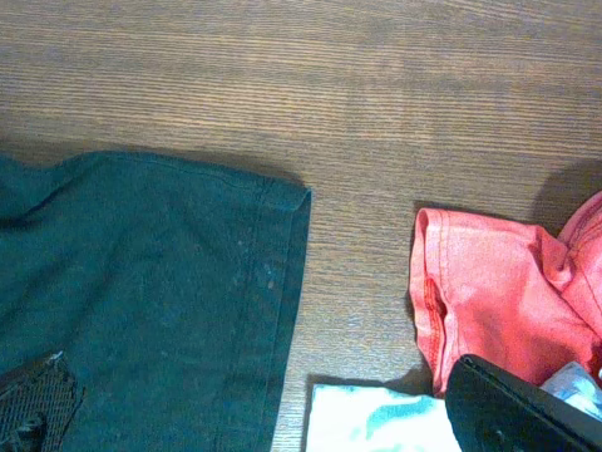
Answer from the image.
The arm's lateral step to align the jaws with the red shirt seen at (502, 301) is sixteen centimetres right.
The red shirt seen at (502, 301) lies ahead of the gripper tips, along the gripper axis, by fifteen centimetres.
